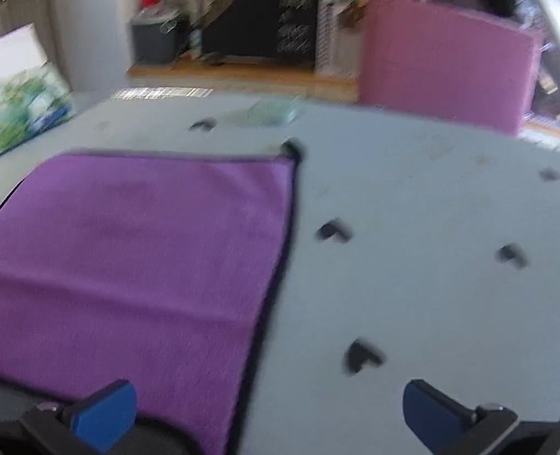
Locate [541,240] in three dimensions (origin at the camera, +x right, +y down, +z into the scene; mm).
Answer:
(249, 4, 336)

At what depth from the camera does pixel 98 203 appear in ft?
1.140

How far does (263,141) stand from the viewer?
1.441ft

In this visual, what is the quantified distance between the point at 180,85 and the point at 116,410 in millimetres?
2168

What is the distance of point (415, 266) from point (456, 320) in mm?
56

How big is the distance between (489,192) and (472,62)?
4.625 feet

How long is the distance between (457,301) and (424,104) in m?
1.538

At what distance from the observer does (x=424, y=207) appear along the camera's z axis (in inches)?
14.21

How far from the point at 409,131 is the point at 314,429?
37.8cm

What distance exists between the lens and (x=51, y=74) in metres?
0.459

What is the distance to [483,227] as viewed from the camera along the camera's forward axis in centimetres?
34.4

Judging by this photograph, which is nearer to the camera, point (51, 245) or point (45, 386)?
point (45, 386)

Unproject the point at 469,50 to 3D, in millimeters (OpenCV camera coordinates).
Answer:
(769, -753, 1458)

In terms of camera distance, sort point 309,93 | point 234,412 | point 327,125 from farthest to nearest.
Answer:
point 309,93, point 327,125, point 234,412

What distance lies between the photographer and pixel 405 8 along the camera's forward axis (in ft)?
4.639

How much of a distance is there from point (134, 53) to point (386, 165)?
6.913ft

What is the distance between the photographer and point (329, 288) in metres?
0.286

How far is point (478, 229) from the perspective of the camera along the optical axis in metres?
0.342

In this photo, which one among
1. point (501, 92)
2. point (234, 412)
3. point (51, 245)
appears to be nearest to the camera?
point (234, 412)

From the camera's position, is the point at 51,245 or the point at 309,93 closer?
the point at 51,245

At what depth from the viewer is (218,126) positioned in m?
0.464

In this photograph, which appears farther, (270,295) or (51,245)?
(51,245)

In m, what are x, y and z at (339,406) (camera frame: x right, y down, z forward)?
(0.035, 0.102, 0.218)
